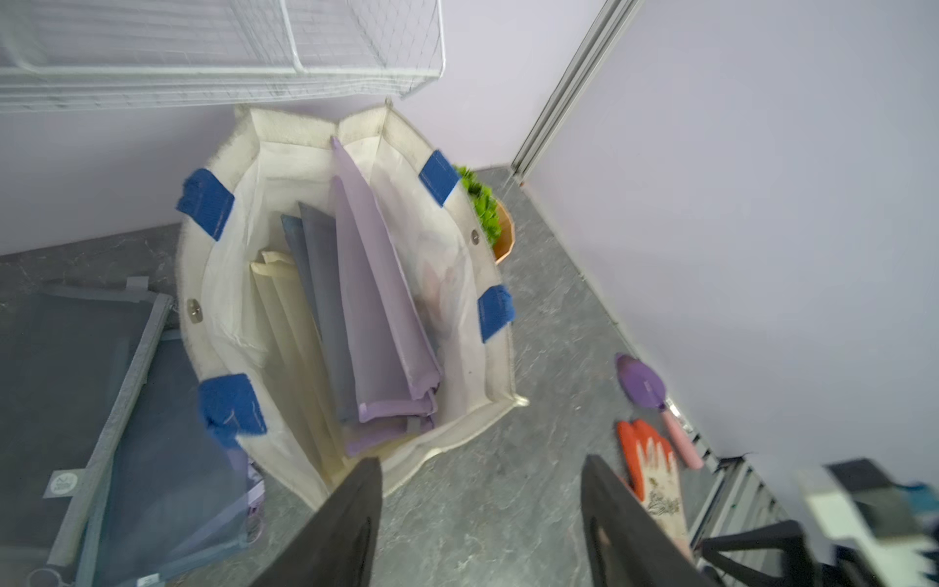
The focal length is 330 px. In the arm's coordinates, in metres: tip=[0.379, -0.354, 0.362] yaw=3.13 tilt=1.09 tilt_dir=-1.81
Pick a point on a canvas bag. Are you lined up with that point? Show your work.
Canvas bag: at (272, 168)
Where the gripper would land if lowered vertically: (353, 506)
Offset right in the picture ≈ -0.134 m
Offset up in the picture ≈ 0.241 m
Picture right, in the arm's axes = (cos(yaw), sin(yaw)) = (cos(3.13), sin(3.13)) = (-1.000, 0.012)
Picture up, in the arm's axes = (-sin(yaw), cos(yaw)) = (-0.012, -1.000)
Move = offset right · picture right + offset up · picture up = -0.134 · (-1.000, 0.012) + 0.241 · (-0.012, -1.000) = (0.131, -0.243) m
Goal = tip + move = (0.379, -0.354) + (0.131, -0.243) = (0.510, -0.597) m
Length of the move = √(0.131² + (-0.243)²) = 0.276 m
Lined up (within 0.02 m)? 0.276 ≥ 0.02, so no
